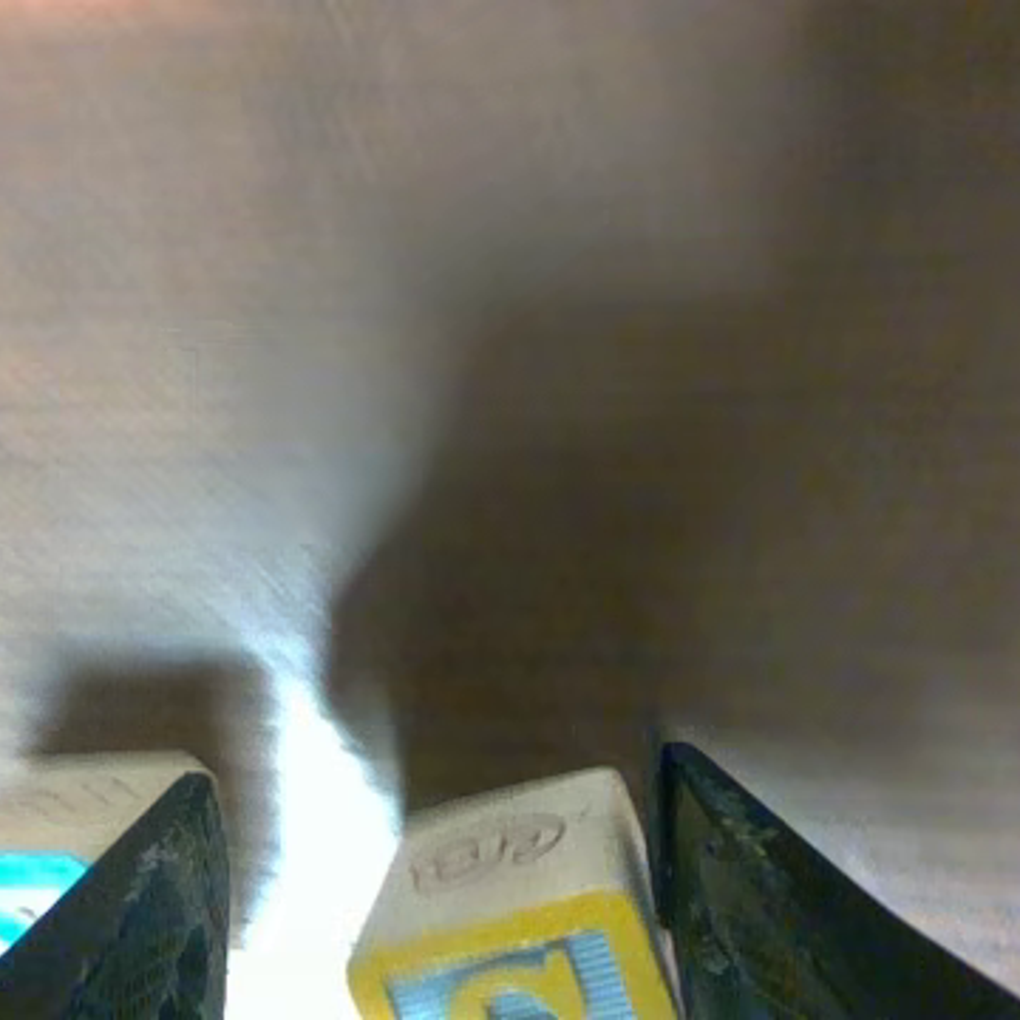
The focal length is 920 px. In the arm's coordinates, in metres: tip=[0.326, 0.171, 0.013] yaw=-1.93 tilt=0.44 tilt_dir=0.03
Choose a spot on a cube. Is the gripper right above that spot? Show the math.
Cube: pixel (508, 933)
Spot straight below the gripper: (433, 797)
Offset right in the picture ≈ 0.011 m
Offset up in the picture ≈ -0.004 m
Picture right, in the arm's axes = (cos(yaw), sin(yaw)) = (cos(-1.93), sin(-1.93)) = (-0.352, -0.936)
Picture up, in the arm's axes = (-sin(yaw), cos(yaw)) = (0.936, -0.352)
Move = offset right × picture right + offset up × picture up = 0.011 × (-0.352, -0.936) + (-0.004) × (0.936, -0.352) = (-0.008, -0.009) m
New position = tip + move = (0.326, 0.171) + (-0.008, -0.009) = (0.318, 0.162) m
Length of the move = √((-0.008)² + (-0.009)²) = 0.012 m
Lined up (within 0.02 m)? 0.012 < 0.02, so yes
